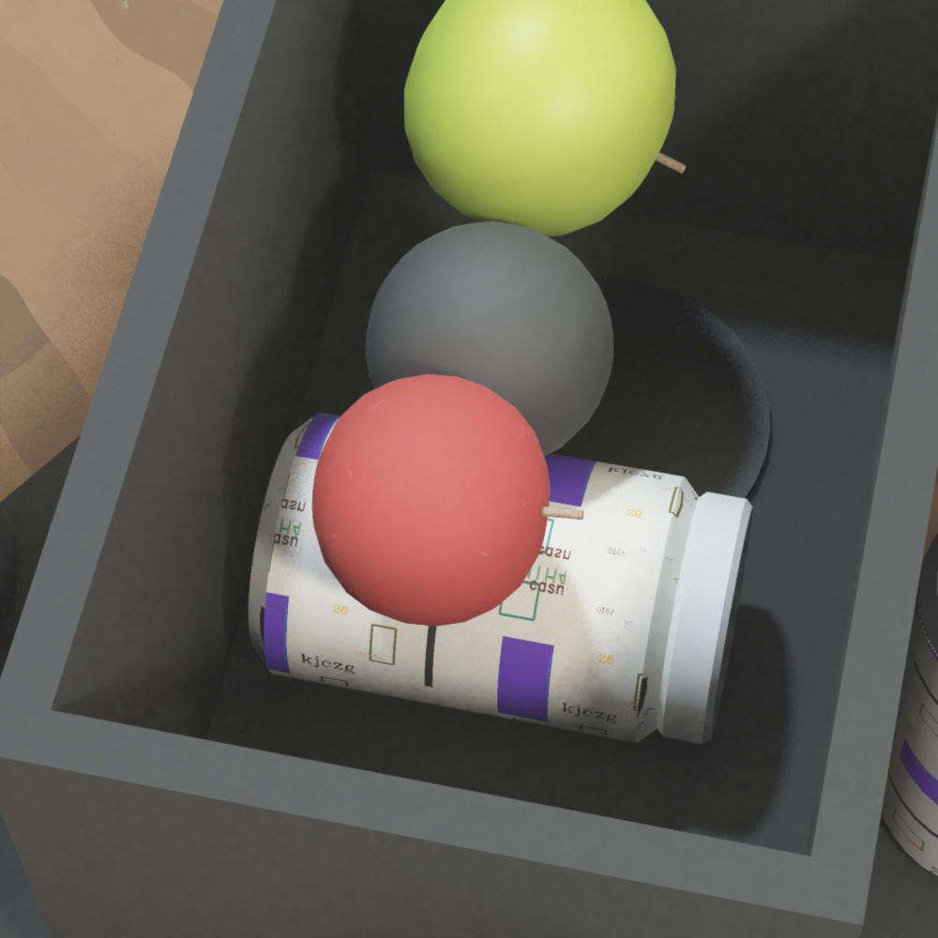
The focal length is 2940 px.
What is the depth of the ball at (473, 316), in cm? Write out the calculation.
Physical span ≈ 6.4 cm
Edge pixels: (384, 282), (610, 370)
Span in the image = √((610 - 384)² + (370 - 282)²) = 243 px
Distance = focal length × physical span / span in the image = 2940 × 6.4 / 243 = 77.4 cm
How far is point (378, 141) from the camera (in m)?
0.92
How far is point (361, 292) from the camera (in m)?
0.92
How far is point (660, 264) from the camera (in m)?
0.92
